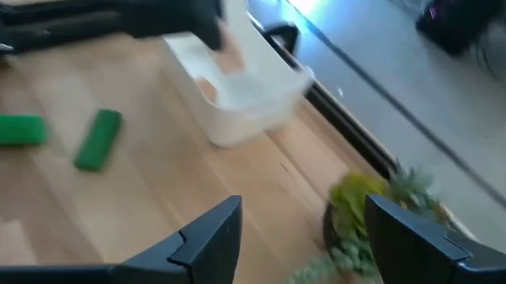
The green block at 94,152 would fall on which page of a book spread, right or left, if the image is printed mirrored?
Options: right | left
right
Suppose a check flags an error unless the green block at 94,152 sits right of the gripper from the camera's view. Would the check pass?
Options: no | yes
no
